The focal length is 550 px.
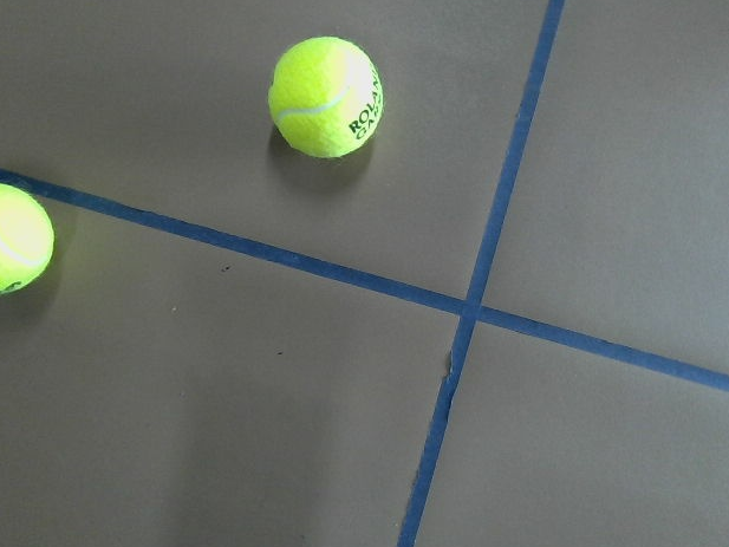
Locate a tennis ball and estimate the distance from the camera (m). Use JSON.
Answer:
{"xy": [324, 96], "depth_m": 0.295}

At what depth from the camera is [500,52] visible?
360 mm

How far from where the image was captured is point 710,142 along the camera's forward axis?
354 millimetres

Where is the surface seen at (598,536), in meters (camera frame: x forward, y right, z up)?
(0.341, 0.146, -0.165)

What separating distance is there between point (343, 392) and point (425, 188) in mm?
142

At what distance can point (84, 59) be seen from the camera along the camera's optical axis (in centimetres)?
36.6

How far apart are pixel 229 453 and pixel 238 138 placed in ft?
0.668

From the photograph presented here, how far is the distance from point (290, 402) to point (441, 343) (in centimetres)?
10.4

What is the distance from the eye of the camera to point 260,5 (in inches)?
14.42

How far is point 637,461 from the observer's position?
34.3 centimetres

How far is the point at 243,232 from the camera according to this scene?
357 millimetres

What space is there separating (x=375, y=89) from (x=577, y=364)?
211 millimetres

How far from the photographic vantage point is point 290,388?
0.351 meters

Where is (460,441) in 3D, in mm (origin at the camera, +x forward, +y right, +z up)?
(346, 61, -106)

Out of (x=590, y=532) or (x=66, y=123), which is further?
(x=66, y=123)

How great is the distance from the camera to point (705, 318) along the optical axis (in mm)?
347

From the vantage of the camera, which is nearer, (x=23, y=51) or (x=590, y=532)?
(x=590, y=532)
